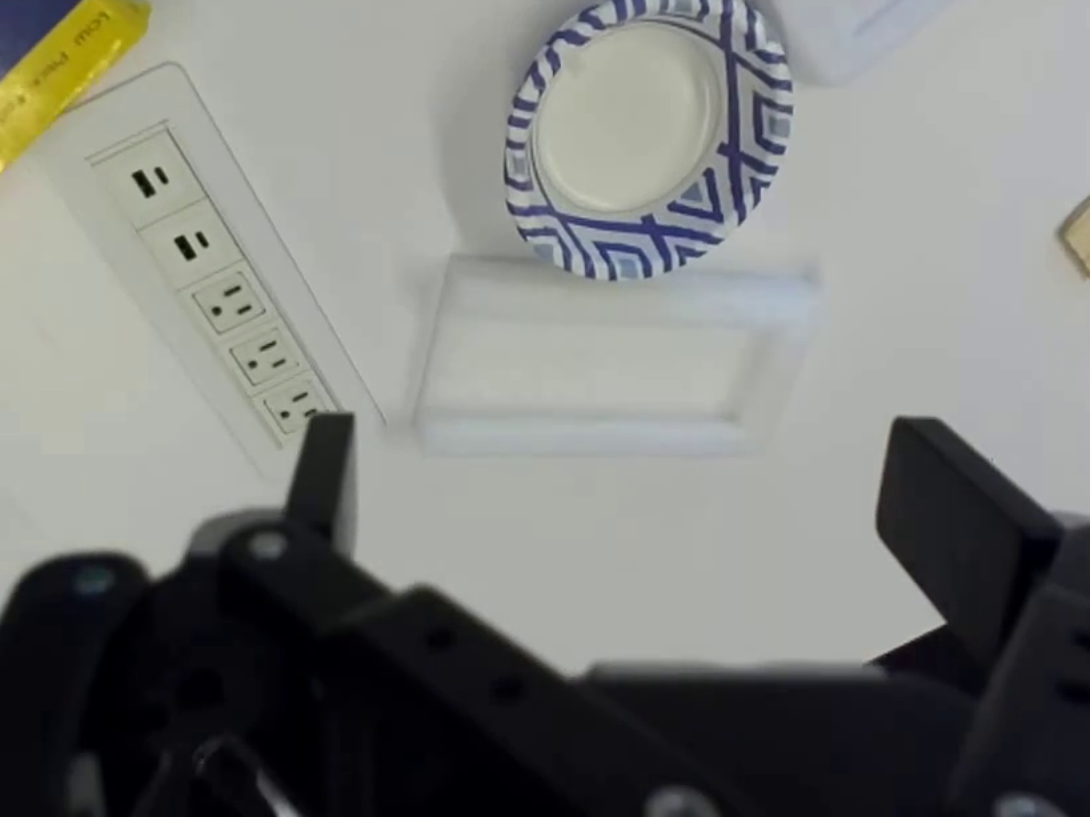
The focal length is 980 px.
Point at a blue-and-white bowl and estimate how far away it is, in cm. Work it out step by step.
Pixel: (605, 245)
Endpoints: (506, 199), (787, 63)
Apparent size = sqrt((787 - 506)^2 + (199 - 63)^2) = 312 px
Actual size: about 14.7 cm
Distance from the camera = focal length * actual size / apparent size = 980 * 14.7 / 312 = 46.2 cm
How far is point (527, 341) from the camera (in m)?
0.553
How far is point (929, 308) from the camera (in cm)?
61.9
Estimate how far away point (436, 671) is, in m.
0.087
